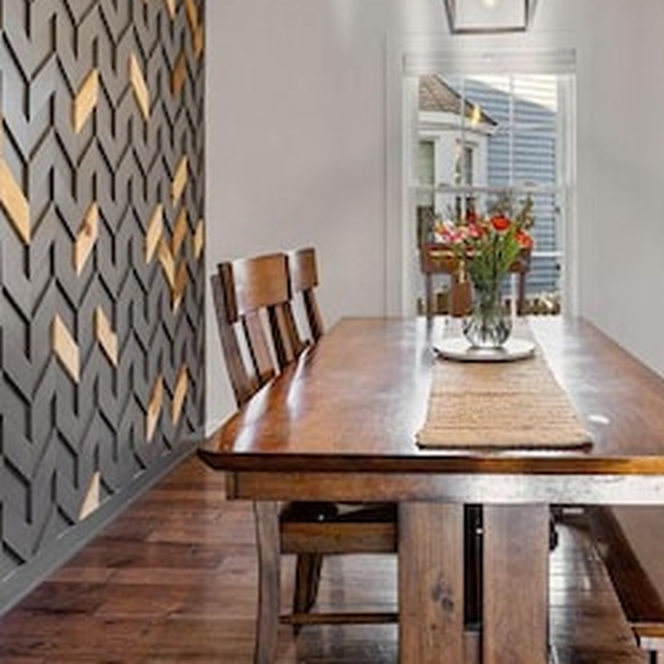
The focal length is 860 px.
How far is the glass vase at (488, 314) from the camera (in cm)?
243.2
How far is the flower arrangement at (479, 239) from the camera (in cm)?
234.6
